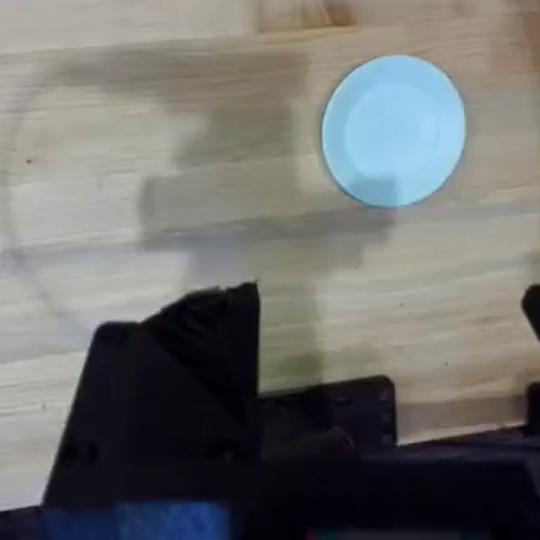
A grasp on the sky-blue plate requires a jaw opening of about 12 cm.
